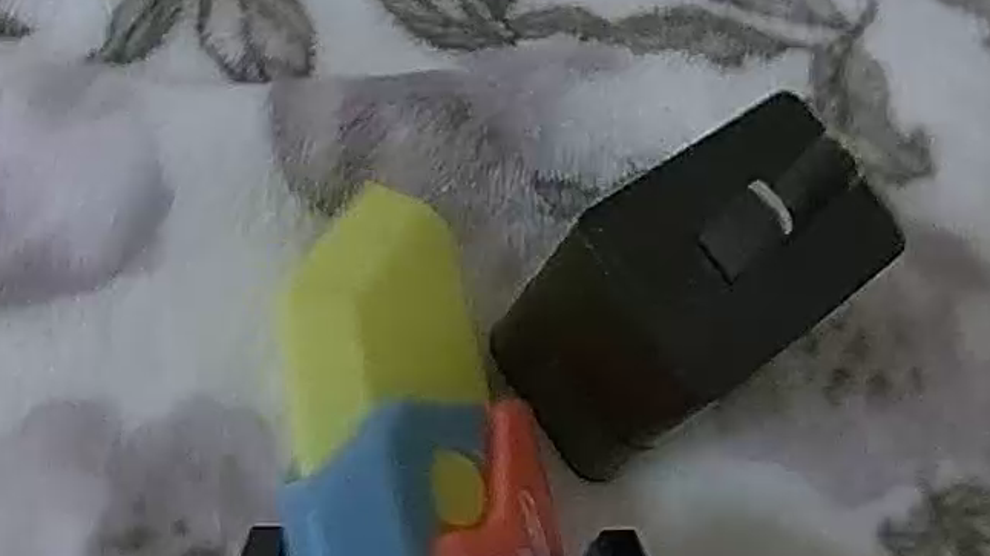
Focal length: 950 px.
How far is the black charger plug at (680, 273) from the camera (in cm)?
10.7
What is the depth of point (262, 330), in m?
0.15
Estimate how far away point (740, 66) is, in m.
0.17
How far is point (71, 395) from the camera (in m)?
0.14
